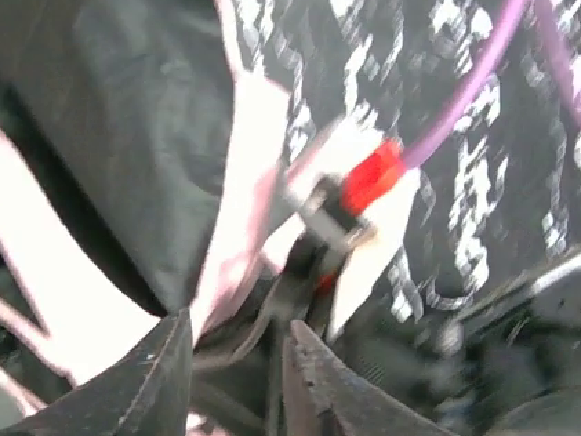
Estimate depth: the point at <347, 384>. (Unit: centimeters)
9.8 centimeters
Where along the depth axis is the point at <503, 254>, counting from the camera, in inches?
18.9 inches
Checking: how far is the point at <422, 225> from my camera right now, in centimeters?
43.5 centimeters
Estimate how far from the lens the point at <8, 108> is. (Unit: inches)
7.9 inches
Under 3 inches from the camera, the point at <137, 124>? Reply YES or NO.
NO
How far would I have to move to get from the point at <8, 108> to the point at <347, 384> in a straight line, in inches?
6.3 inches
